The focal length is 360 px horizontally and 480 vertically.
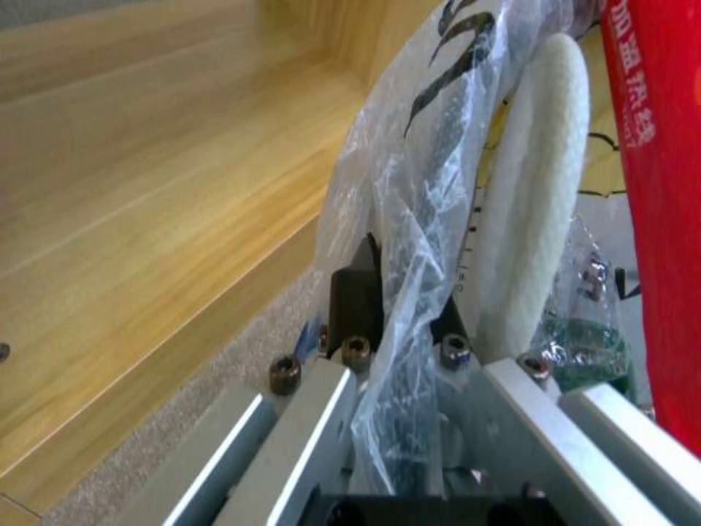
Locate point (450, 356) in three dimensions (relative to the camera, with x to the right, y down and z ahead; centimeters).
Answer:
(2.9, 2.0, 10.3)

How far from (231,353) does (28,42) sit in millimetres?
388

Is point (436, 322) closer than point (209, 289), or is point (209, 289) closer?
point (436, 322)

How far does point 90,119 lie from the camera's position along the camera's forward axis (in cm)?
40.7

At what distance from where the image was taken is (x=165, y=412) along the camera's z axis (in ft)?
1.178

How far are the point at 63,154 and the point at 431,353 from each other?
0.436 metres

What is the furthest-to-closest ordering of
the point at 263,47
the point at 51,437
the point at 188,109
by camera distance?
the point at 263,47 → the point at 188,109 → the point at 51,437

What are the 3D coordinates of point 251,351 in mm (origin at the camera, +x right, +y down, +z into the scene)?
(-113, 75, 412)

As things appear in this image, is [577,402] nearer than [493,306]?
Yes

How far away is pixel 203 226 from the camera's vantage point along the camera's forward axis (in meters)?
0.380

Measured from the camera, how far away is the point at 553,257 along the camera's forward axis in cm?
10.0

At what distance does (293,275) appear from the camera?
456mm

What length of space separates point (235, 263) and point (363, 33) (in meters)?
0.372

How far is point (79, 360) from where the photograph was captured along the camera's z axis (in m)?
0.284

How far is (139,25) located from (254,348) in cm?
40.0

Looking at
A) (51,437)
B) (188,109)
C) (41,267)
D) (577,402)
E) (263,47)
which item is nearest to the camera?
(577,402)

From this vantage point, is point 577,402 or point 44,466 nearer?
point 577,402

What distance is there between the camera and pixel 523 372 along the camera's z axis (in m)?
0.087

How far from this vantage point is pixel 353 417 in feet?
0.310

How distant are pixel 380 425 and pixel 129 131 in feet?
1.437

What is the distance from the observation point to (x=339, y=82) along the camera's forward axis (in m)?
0.583

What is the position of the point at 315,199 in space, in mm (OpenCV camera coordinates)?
(-41, -62, 446)

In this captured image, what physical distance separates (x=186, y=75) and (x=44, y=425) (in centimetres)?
36.9
